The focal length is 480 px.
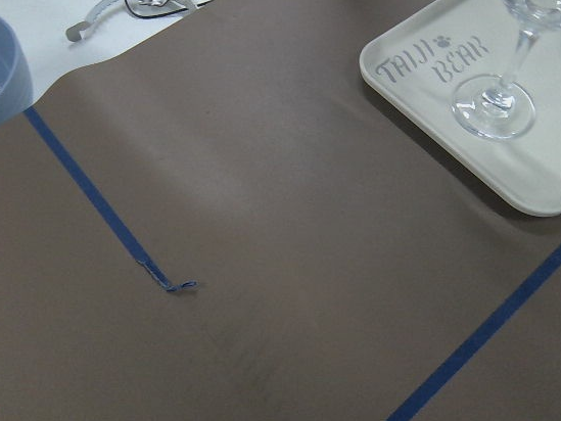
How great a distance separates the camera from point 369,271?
13.74 inches

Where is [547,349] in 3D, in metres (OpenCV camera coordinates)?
(0.180, 0.094, 0.313)

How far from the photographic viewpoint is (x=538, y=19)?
303 mm

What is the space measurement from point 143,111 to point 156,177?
0.074m

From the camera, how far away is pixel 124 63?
467 mm

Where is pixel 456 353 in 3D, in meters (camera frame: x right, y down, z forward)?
(0.119, 0.096, 0.317)

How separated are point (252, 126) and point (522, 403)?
0.966 feet

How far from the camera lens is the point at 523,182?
372mm

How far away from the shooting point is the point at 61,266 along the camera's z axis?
370 millimetres

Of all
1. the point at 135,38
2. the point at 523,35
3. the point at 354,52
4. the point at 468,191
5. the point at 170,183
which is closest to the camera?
the point at 523,35

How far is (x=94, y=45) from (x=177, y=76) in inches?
8.03

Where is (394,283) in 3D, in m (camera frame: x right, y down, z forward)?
(0.083, 0.053, 0.343)

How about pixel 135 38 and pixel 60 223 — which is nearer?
pixel 60 223

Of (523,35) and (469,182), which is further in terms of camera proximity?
(469,182)

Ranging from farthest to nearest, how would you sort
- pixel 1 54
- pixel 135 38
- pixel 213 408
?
pixel 135 38 → pixel 1 54 → pixel 213 408

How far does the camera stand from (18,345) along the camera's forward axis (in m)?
0.343

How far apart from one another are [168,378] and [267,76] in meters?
0.277

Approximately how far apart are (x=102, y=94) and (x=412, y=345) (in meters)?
0.349

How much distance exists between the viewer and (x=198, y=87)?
44.7 centimetres

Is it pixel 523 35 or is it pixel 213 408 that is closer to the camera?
pixel 213 408

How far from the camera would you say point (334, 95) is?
43.1cm

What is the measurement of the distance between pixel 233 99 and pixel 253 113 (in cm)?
2.6

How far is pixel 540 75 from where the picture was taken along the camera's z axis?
42.3cm
